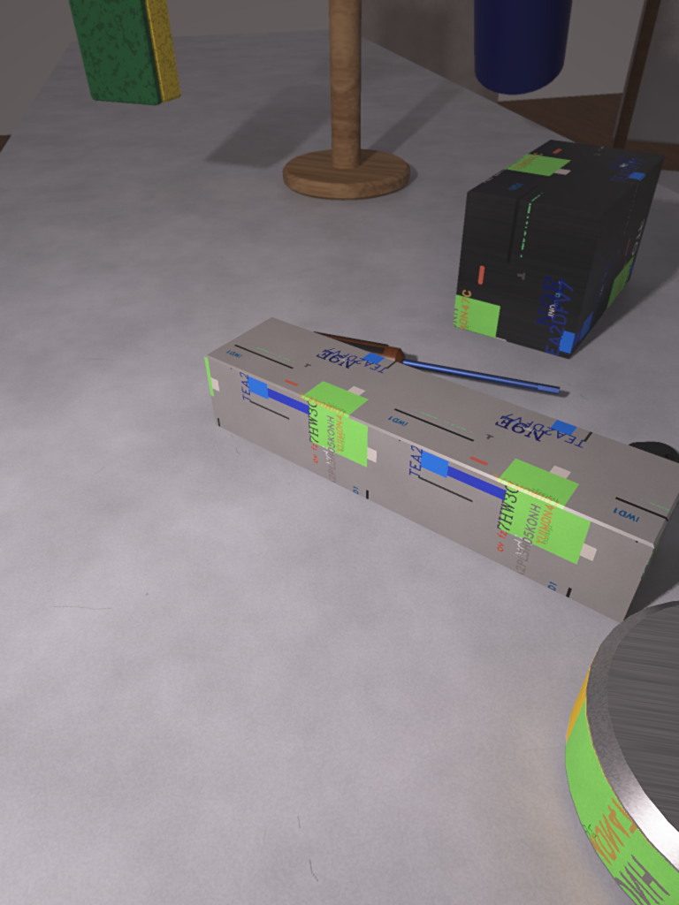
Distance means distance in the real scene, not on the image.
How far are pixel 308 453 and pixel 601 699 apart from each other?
15.1 cm

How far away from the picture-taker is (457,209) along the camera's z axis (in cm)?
53.6

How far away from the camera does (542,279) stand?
333 mm

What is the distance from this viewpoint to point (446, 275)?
436mm

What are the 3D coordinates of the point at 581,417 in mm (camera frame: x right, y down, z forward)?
(116, -17, 309)

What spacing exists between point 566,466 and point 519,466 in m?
0.02

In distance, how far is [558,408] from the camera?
0.32 m

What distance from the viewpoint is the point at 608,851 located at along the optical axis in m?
0.15

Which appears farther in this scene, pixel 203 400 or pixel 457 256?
pixel 457 256

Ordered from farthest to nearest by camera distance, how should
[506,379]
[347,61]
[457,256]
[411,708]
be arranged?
1. [347,61]
2. [457,256]
3. [506,379]
4. [411,708]

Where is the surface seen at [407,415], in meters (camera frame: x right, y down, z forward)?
(0.026, -0.014, 0.246)

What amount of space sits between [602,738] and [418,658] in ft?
0.22

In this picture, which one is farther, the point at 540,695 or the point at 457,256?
the point at 457,256

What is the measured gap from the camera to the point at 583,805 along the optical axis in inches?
6.41

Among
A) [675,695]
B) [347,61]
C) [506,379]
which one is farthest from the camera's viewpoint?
[347,61]

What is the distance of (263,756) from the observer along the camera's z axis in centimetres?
18.5

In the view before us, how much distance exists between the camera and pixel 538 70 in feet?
1.80

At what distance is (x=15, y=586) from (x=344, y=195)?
0.43 meters

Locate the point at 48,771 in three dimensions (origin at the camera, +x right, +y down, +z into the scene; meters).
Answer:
(-0.082, 0.090, 0.182)

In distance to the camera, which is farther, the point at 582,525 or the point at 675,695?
the point at 582,525

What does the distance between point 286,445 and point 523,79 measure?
0.46 metres

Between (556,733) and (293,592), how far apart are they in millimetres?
95

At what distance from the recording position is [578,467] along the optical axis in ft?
0.72
